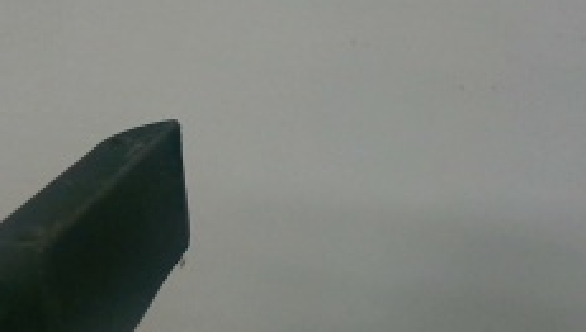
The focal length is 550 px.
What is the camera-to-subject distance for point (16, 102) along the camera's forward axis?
9.87 inches

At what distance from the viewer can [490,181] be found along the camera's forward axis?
18.4 centimetres

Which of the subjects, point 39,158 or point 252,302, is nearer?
point 252,302

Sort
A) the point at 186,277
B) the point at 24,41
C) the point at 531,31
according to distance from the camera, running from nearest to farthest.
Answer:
the point at 186,277 < the point at 531,31 < the point at 24,41

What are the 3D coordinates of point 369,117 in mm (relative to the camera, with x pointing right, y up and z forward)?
(30, 19, 210)

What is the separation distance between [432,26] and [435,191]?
0.276 feet

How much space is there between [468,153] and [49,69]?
7.38 inches

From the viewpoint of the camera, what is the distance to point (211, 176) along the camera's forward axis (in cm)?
20.9

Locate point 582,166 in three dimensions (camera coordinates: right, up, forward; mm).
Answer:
(100, 0, 180)

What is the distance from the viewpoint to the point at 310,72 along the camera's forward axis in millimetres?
229

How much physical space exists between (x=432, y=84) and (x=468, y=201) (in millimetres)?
55

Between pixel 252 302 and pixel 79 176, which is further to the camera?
pixel 252 302

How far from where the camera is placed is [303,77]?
0.750 feet

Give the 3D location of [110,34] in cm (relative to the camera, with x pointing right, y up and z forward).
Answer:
(-8.4, 6.2, 26.6)

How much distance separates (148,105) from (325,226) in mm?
96

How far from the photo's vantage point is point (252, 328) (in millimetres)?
173

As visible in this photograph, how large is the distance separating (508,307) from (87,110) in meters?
0.180

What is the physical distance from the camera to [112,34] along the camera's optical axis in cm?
26.6

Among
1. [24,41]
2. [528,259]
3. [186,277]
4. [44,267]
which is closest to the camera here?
[44,267]

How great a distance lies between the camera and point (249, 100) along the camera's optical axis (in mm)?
226

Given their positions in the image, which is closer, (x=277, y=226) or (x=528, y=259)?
(x=528, y=259)

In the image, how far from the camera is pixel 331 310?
171 mm

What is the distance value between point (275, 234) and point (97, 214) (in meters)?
0.117
